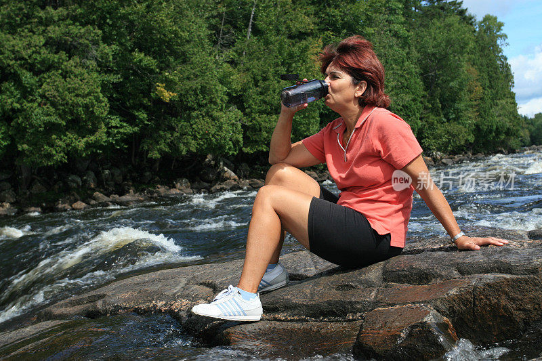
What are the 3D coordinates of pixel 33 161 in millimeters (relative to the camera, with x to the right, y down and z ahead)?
(-8836, -706, 17203)

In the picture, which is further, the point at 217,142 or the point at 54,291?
the point at 217,142

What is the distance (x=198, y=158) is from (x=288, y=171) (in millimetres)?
21122

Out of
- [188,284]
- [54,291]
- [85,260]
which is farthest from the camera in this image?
[85,260]

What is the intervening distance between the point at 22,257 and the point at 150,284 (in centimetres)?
495

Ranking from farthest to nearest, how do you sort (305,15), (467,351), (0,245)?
(305,15)
(0,245)
(467,351)

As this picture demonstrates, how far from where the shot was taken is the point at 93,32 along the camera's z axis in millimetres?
17625

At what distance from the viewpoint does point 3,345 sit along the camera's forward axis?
351 centimetres

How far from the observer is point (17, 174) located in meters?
18.6

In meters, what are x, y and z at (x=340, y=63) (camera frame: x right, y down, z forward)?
(0.46, -0.78, 3.06)

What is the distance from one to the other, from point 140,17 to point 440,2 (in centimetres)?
5325

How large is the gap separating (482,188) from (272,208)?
34.6 ft

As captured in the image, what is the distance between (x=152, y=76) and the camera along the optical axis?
20234mm

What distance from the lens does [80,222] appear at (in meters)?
12.3

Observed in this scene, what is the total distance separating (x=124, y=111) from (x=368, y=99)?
66.2ft

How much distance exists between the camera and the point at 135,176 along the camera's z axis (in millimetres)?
22375

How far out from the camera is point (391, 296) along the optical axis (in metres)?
2.71

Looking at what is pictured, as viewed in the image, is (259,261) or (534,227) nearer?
(259,261)

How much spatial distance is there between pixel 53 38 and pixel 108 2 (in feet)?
8.93

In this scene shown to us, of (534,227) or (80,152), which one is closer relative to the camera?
(534,227)

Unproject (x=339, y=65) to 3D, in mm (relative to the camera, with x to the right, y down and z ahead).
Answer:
(456, -764, 3066)

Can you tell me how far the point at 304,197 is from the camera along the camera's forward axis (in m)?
2.93

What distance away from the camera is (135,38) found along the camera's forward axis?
65.8 feet
